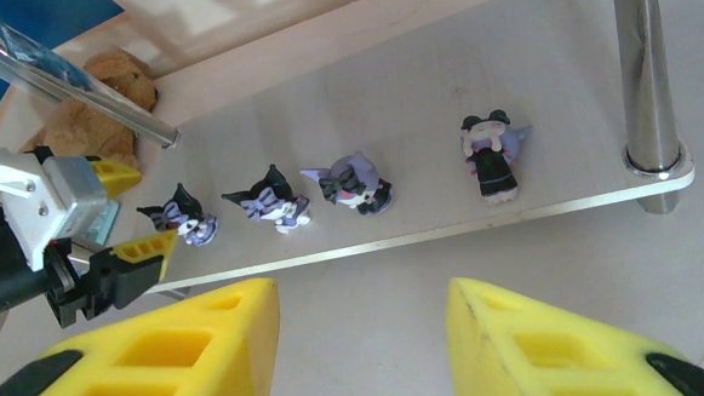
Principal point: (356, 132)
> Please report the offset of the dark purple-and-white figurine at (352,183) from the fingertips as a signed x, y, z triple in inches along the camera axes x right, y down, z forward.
(-0.2, 0.0, 9.0)
